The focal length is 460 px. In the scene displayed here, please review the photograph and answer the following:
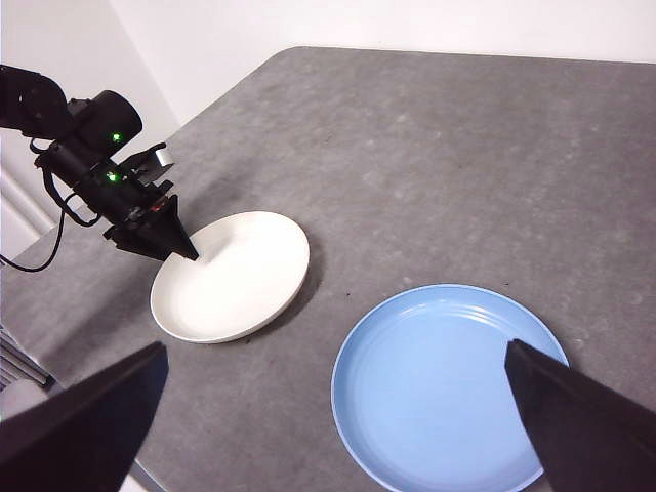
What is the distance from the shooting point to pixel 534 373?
10.5cm

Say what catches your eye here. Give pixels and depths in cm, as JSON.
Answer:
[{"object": "white plate", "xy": [231, 278], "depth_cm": 57.7}, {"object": "blue plate", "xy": [441, 390], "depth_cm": 40.7}]

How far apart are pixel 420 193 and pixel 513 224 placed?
0.412 feet

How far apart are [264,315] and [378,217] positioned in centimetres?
18.9

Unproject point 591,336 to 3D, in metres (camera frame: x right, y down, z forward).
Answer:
(0.226, 0.082, 0.411)

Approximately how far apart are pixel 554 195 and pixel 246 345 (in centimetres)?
38.7

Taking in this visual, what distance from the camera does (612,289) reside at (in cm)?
43.5

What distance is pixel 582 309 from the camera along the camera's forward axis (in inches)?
16.95

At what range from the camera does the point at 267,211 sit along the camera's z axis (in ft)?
2.16

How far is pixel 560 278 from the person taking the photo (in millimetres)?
458

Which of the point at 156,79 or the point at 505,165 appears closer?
the point at 505,165

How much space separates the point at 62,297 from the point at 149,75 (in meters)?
1.00

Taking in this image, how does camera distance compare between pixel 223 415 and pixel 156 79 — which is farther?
pixel 156 79

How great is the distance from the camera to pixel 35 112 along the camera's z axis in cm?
44.1

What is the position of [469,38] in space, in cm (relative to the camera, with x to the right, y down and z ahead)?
(22.7, -35.1, 79.0)

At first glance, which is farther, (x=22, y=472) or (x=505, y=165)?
(x=505, y=165)

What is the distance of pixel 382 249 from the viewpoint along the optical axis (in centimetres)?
54.5

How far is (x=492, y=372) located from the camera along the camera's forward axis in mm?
408
